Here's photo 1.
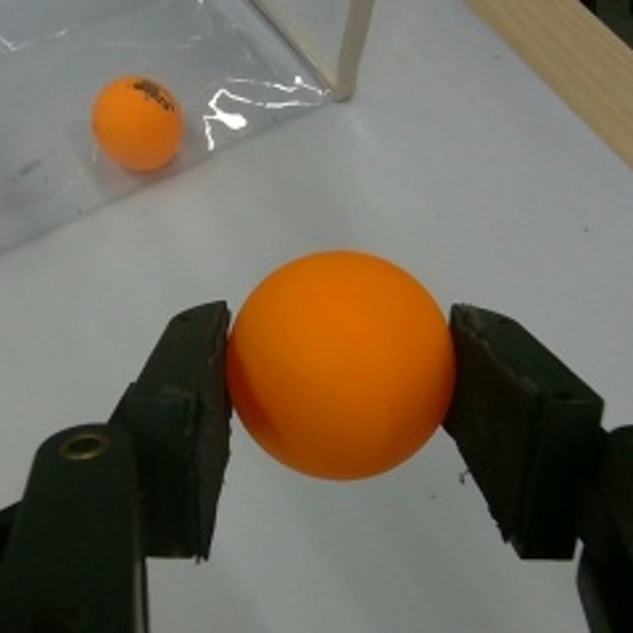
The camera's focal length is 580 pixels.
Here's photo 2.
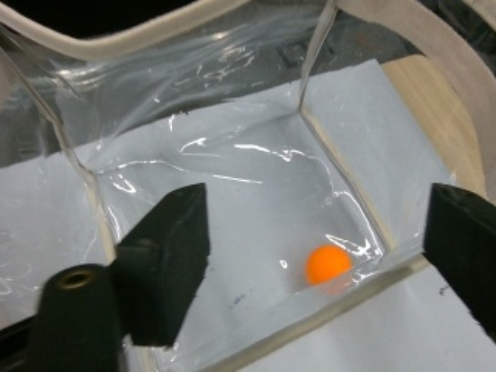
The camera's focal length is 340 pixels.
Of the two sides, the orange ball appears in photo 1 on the left.
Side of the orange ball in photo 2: right.
